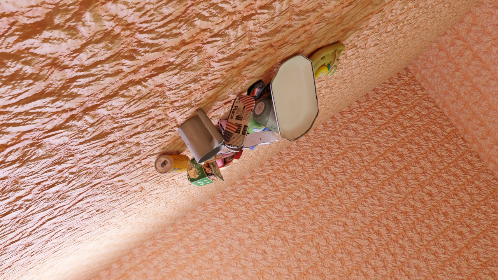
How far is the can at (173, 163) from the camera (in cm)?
109.9
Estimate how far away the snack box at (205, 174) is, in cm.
136.3
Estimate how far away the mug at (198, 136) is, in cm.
92.8
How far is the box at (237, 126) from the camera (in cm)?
96.7
